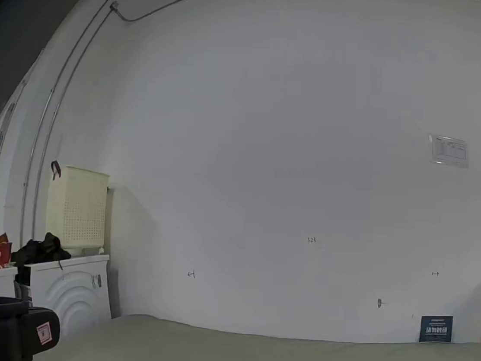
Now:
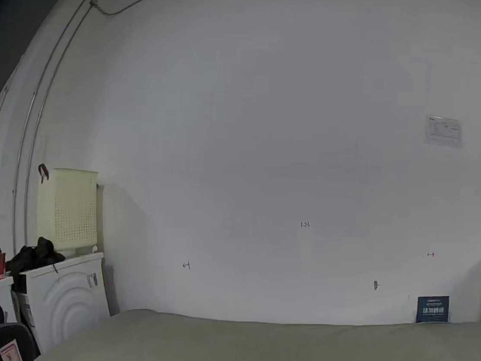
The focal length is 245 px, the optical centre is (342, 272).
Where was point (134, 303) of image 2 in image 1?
[136, 308]
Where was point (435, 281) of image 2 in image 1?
[438, 301]
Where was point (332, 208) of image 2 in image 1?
[338, 225]
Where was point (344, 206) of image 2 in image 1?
[351, 223]
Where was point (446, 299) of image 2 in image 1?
[450, 319]
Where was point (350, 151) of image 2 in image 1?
[358, 169]
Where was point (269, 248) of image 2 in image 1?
[274, 261]
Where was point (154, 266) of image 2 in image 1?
[159, 272]
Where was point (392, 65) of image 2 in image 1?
[401, 86]
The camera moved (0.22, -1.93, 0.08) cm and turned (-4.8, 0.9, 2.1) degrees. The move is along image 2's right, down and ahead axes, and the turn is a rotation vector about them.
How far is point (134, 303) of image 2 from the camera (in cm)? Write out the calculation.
Match in image 1: (136, 308)
Lens distortion: too large to triangulate
Estimated depth ≈ 112.9 cm
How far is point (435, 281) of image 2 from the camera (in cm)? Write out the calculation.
Match in image 1: (438, 301)
Lens distortion: too large to triangulate
Estimated depth ≈ 117.1 cm
